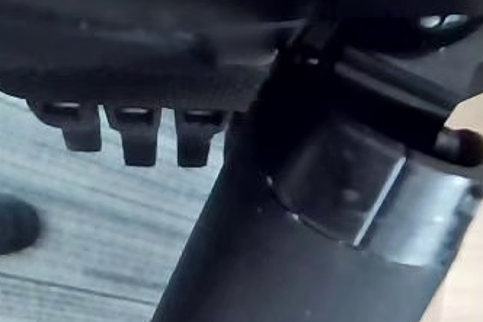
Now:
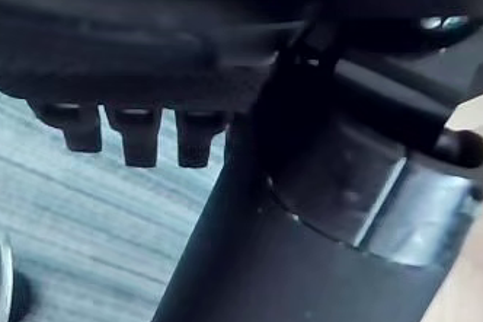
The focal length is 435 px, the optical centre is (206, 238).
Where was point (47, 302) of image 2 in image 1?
[52, 227]
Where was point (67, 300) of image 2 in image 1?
[70, 226]
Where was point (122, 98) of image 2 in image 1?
on the gripper
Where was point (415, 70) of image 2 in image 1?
on the gripper
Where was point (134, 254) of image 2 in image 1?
[126, 183]
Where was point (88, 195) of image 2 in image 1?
hidden
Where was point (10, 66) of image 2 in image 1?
on the gripper
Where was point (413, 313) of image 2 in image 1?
on the gripper
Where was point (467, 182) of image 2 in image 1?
on the gripper
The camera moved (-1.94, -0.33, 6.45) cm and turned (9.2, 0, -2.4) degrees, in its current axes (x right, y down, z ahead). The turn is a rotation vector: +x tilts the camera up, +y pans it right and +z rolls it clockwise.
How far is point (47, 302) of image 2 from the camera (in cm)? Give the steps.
Same point in image 1: (52, 227)
Lens distortion: small
With the camera's turn undone = (52, 227) rotated by (-9.2, 0, 2.4) degrees = (50, 291)
Parallax in y = 291 - 302 = -11 px
Pixels from centre = 291 - 238 = 53 px
Depth = (focal length · move down - pixels from centre · move ahead) / parallax = (435 · (-0.33) - 53 · 6.45) / (-11) = (-143.55 - 341.85) / (-11) = -485.4 / (-11) = 44.1 cm
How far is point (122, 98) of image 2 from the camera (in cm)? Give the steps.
Same point in image 1: it moves with the camera, so can't triangulate
Depth by eye ≈ 8.1 cm
